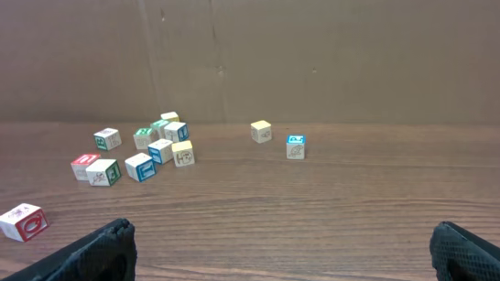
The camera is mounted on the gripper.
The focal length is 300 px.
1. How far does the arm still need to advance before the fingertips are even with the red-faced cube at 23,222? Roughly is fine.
19 centimetres
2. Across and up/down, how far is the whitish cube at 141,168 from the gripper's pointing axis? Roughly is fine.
Left 23 centimetres, then down 17 centimetres
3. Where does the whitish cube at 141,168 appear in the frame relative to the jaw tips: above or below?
Above
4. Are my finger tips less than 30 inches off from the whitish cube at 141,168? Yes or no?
Yes
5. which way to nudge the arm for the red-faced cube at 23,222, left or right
Left
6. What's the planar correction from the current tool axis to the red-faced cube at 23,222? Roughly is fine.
Left 31 centimetres, then down 17 centimetres
